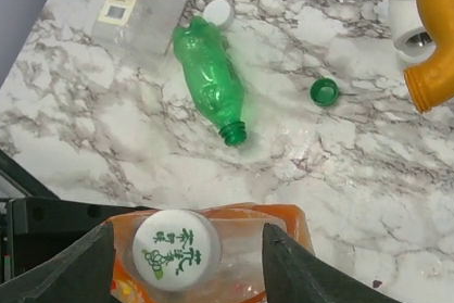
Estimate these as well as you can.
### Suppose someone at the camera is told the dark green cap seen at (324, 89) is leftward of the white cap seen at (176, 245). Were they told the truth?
no

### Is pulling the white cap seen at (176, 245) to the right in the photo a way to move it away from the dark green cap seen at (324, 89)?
no

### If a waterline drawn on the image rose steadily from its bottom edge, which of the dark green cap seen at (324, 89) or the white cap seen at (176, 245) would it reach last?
the dark green cap

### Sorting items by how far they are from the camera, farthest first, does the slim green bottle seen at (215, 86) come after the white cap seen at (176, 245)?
no

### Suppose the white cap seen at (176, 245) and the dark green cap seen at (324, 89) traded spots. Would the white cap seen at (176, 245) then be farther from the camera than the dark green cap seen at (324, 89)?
yes

